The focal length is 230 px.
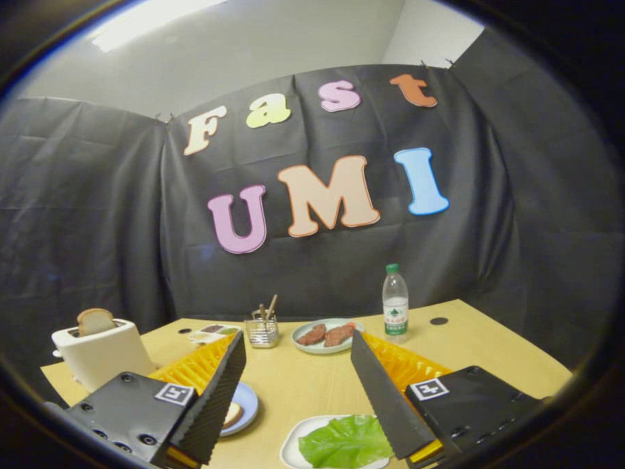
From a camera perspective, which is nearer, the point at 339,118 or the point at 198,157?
the point at 339,118

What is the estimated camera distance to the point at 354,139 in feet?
2.816

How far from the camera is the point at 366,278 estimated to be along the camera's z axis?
820 mm

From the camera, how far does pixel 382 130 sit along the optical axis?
0.831 metres

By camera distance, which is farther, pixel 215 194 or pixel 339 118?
pixel 215 194

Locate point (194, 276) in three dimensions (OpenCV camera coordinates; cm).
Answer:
(-57.5, 22.8, 98.2)

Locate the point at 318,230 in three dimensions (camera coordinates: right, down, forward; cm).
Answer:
(2.2, -1.7, 87.1)

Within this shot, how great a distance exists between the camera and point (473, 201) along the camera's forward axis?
696 millimetres

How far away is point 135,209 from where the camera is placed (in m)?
0.882

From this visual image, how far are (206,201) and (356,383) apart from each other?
40.57 inches

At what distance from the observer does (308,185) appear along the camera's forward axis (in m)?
0.888

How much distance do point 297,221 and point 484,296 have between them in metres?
0.837

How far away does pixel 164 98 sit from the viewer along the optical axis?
0.998 metres

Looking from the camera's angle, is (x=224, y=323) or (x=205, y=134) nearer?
(x=224, y=323)

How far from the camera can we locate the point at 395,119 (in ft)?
2.681

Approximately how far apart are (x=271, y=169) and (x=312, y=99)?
1.524 ft

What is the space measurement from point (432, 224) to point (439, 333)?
0.461 metres

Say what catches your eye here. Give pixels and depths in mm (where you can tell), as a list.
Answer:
- wooden table [475,349]: 336 mm
- light blue plate [247,403]: 272 mm
- green lettuce leaf [345,442]
- white plate [326,335]: 548 mm
- water bottle [396,301]
- white toaster [101,354]
